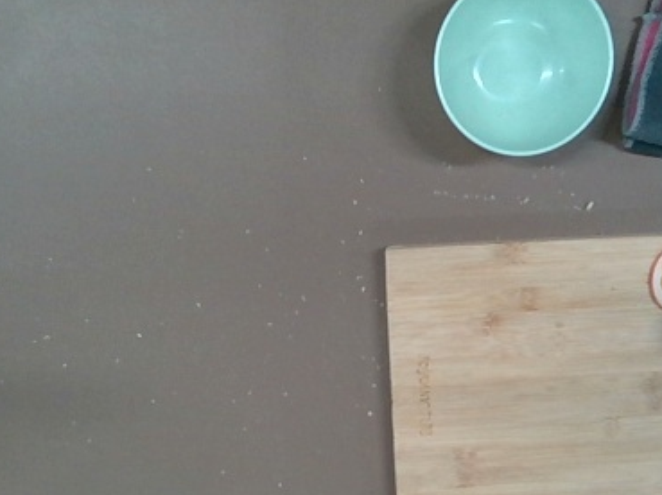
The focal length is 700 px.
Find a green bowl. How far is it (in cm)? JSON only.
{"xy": [524, 49], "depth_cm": 49.6}
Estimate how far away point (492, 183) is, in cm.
53.3
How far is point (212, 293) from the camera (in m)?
0.55
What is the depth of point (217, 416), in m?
0.58
